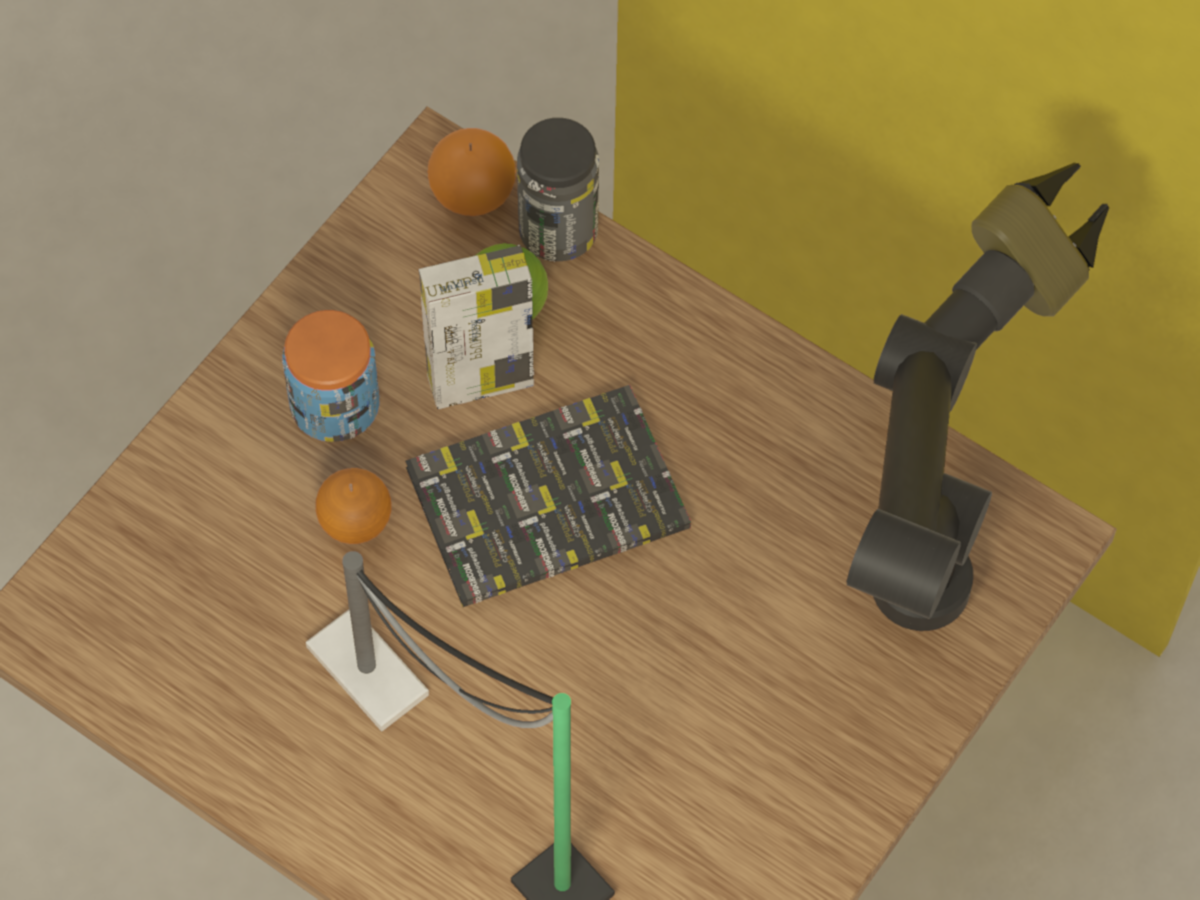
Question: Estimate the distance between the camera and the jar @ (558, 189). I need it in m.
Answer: 2.94 m

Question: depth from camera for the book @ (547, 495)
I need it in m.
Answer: 2.92 m

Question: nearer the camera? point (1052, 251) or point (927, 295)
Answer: point (1052, 251)

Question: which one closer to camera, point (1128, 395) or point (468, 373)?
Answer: point (468, 373)

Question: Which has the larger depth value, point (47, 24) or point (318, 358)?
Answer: point (47, 24)

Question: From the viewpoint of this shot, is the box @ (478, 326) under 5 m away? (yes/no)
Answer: yes

